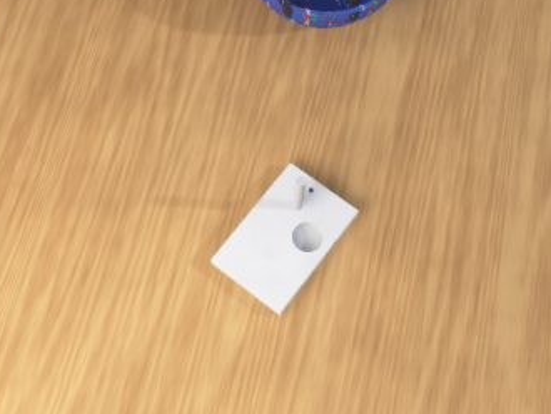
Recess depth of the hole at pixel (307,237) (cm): 1.0
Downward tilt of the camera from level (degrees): 71
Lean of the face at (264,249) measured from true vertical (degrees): 90
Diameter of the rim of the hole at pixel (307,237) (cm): 2.6
